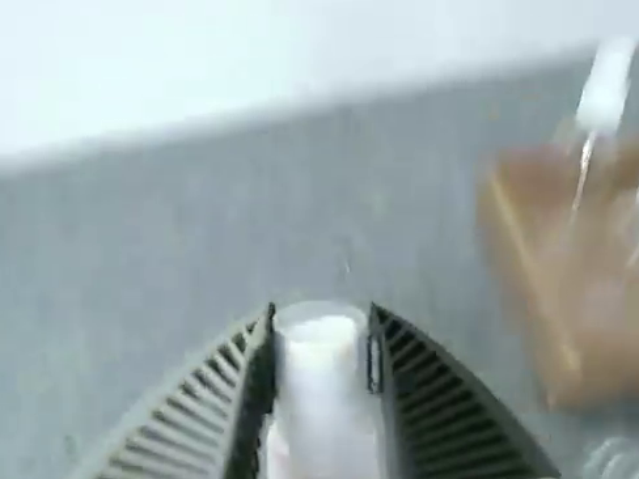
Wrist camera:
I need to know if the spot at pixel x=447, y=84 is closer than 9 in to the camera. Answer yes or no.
No.

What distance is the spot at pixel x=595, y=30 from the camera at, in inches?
19.0 in.

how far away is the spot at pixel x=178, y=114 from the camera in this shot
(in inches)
18.6 in.

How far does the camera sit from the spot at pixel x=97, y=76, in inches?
17.4 in.

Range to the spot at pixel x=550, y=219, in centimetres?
38.3 cm.

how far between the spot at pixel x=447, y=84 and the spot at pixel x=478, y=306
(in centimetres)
20.0 cm.

